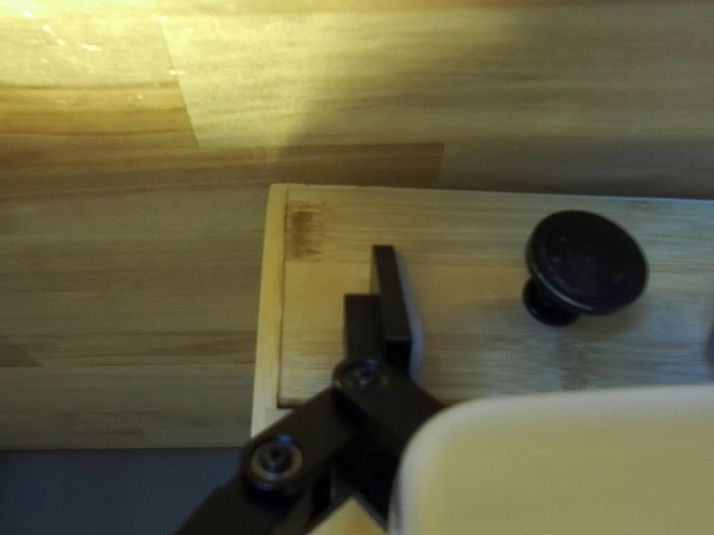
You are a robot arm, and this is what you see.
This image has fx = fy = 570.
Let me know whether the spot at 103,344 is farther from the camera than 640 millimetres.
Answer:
No.
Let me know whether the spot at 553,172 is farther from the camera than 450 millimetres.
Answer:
No.
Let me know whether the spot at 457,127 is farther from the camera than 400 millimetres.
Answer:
No.
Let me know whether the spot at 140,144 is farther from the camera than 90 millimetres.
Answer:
Yes.
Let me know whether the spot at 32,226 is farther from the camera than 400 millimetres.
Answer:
No.
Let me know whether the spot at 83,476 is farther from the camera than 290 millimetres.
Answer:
Yes.
